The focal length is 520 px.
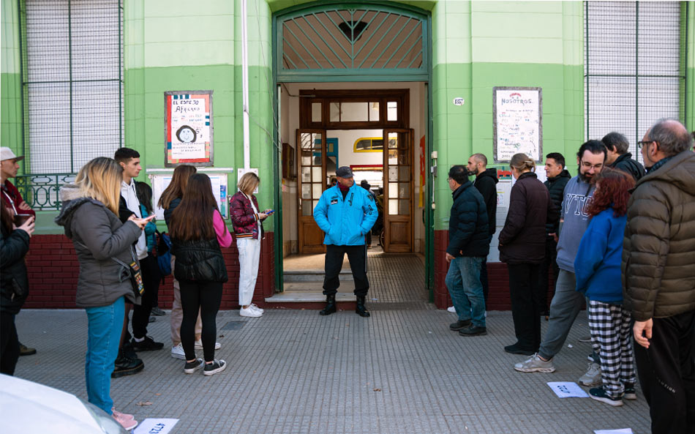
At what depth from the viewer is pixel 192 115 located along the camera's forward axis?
6.97m

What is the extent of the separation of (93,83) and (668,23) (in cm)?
818

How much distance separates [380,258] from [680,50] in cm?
636

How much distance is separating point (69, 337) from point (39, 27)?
4.51m

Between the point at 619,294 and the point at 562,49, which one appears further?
the point at 562,49

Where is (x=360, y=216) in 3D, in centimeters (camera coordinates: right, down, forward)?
(17, -1, 676)

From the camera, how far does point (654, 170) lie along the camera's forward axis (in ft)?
10.1

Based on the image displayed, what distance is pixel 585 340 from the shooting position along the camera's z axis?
18.2 ft

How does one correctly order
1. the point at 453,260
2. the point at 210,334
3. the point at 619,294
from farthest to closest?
the point at 453,260, the point at 210,334, the point at 619,294

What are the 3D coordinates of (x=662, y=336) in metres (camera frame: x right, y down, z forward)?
(1.84, 0.70, 3.04)

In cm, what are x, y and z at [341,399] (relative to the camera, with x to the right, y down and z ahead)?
(-5, 144, 409)

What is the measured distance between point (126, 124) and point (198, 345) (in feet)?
11.4

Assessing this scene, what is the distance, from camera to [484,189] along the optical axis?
627cm

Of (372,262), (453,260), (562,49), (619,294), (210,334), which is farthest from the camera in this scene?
(372,262)

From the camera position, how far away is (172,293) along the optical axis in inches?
275

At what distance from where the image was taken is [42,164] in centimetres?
737

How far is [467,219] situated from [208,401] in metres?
3.18

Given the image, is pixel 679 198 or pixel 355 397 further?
pixel 355 397

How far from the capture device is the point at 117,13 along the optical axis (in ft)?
23.9

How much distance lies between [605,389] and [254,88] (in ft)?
17.8

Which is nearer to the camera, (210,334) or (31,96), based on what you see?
(210,334)

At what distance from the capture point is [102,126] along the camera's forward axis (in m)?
7.34

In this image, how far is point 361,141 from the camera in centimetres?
1481
